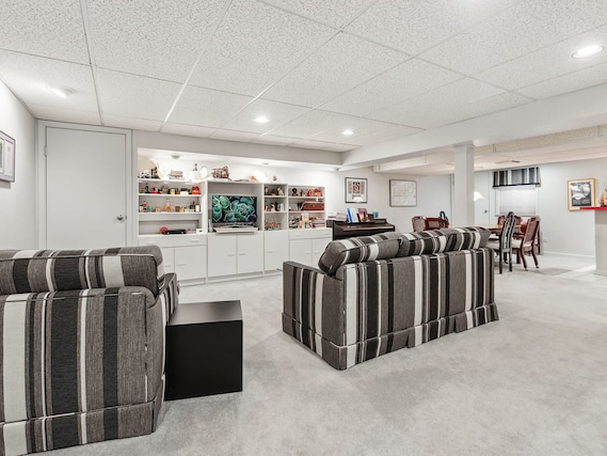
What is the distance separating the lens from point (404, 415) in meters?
1.75

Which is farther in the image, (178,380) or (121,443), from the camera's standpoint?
(178,380)

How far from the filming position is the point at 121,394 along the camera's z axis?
5.10 feet

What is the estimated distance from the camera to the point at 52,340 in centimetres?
146

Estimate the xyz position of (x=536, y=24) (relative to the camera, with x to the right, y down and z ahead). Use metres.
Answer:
(1.45, -1.27, 2.10)

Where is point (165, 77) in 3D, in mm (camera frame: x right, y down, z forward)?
(-1192, -1303, 2883)

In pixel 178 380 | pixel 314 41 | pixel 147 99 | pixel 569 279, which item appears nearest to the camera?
pixel 178 380

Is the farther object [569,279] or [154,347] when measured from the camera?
[569,279]

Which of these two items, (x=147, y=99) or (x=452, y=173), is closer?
(x=147, y=99)

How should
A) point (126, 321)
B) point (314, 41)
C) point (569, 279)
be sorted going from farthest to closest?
point (569, 279) → point (314, 41) → point (126, 321)

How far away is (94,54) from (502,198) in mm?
9395

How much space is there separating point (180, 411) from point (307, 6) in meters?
2.36

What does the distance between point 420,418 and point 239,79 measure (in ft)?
9.34

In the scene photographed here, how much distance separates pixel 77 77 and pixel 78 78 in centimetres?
2

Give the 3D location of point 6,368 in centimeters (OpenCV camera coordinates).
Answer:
(-127, 60, 142)

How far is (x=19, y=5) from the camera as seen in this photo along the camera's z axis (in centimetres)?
185

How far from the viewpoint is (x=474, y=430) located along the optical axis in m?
1.62

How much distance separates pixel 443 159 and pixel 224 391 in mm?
6230

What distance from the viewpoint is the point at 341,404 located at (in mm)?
1852

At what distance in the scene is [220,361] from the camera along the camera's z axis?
76.9 inches

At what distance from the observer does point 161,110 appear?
378 centimetres

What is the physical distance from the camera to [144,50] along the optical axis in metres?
2.39

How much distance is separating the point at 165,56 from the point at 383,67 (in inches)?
66.8
